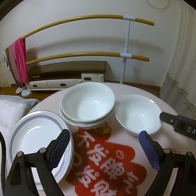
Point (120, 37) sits 1.39 metres from the camera.
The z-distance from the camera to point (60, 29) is 1.34 metres.
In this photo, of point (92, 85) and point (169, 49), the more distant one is point (169, 49).
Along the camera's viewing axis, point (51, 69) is 1.61 metres out.
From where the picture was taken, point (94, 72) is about 1.43 metres away.
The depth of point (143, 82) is 1.91 metres.
